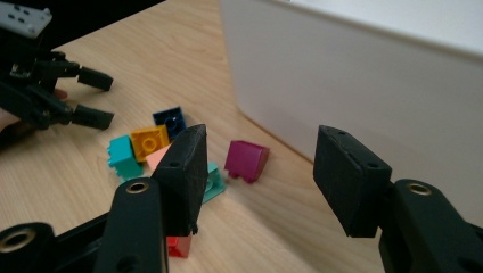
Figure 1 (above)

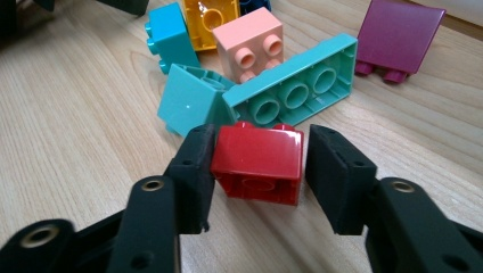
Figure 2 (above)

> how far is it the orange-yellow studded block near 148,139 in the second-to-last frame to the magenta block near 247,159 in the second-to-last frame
10.3 cm.
